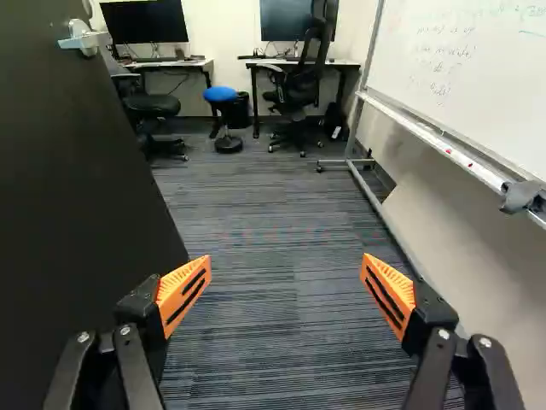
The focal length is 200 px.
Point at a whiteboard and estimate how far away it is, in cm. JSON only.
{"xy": [461, 61], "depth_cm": 74.0}
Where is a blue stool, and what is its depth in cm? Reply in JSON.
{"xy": [218, 97], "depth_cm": 185.8}
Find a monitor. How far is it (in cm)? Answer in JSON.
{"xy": [133, 21], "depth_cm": 202.0}
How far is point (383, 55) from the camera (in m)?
1.252
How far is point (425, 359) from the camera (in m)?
0.091
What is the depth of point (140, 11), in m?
1.969
